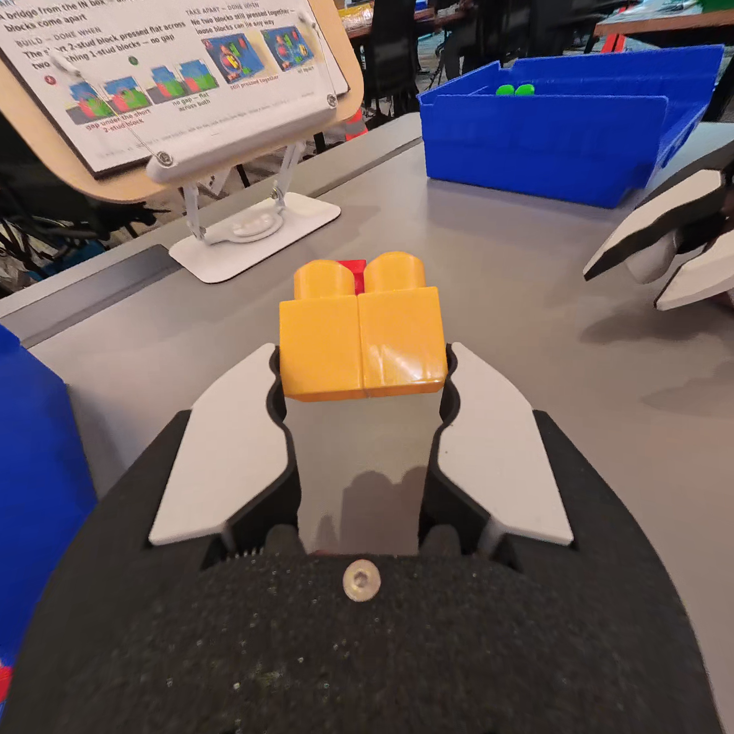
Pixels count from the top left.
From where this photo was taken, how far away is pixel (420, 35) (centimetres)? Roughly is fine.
262 cm

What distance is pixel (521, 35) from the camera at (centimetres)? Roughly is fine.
265 cm

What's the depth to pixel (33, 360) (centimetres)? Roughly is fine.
26 cm

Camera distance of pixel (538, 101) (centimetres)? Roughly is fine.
33 cm

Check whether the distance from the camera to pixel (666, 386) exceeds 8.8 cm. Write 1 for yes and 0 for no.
1

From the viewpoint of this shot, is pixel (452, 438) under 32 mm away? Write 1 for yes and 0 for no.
0

